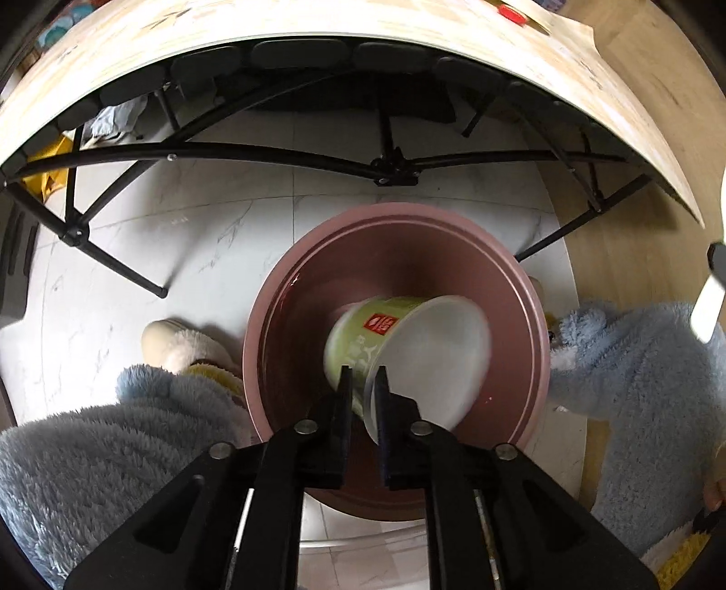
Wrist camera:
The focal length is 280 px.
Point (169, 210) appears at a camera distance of 51 cm.
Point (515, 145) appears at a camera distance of 77 cm.
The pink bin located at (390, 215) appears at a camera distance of 22 cm.
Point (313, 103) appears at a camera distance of 61 cm.
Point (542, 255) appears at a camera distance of 65 cm.
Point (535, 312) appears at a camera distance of 22 cm.
